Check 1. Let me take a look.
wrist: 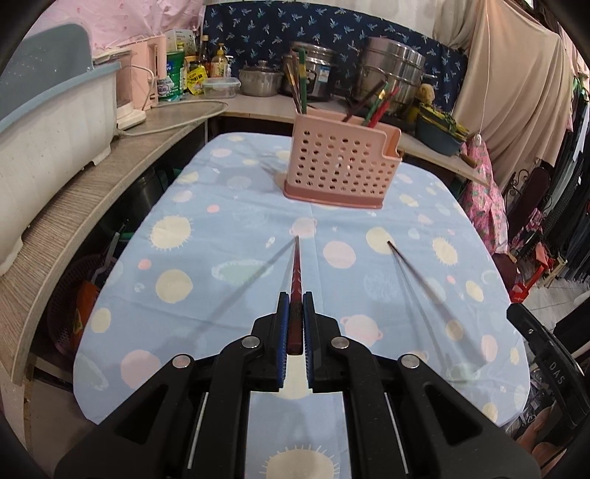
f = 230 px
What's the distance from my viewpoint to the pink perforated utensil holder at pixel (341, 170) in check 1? 13.5 inches.
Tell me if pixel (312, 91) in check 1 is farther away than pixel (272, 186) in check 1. Yes.
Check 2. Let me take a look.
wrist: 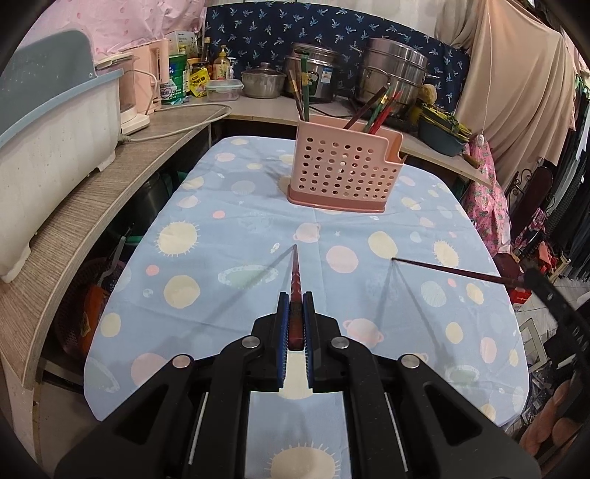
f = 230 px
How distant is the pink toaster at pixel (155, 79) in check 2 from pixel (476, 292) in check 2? 36.0 inches.
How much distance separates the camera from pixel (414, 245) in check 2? 14.1 inches.
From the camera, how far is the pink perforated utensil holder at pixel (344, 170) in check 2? 13.4 inches.
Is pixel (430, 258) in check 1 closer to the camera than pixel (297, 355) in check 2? No.
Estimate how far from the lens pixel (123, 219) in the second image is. 18.7 inches.
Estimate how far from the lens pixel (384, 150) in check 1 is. 14.6 inches.
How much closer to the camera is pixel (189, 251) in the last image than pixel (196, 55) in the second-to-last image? 18.6 inches.
